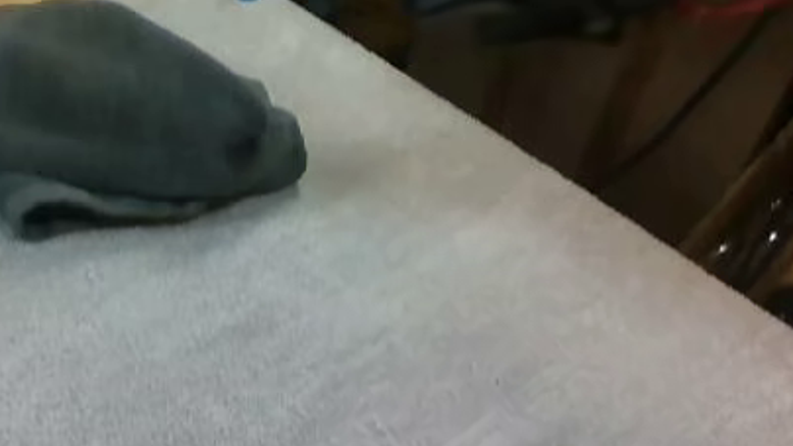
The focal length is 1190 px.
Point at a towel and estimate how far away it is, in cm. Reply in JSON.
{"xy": [95, 118], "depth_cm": 64.8}
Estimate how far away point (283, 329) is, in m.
0.624
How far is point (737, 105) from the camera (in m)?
1.339
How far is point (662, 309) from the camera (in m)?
0.673
